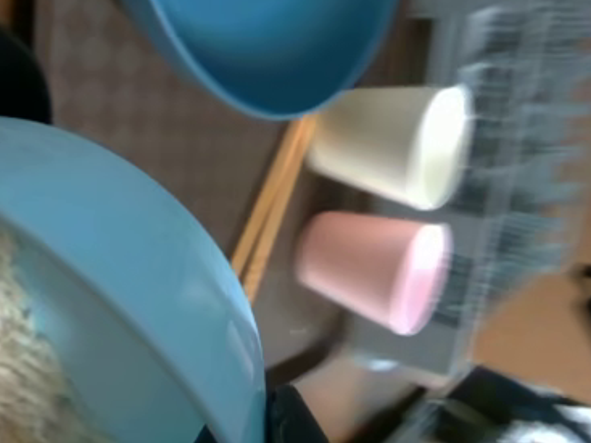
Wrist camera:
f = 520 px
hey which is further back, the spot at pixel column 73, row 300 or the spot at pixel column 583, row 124 the spot at pixel column 583, row 124
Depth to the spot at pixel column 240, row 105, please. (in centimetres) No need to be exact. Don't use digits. twenty-two centimetres
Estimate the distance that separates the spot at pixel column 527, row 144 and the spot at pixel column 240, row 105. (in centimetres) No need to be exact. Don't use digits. sixty-eight centimetres
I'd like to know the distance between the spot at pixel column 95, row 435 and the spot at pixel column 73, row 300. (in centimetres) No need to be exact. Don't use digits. three centimetres
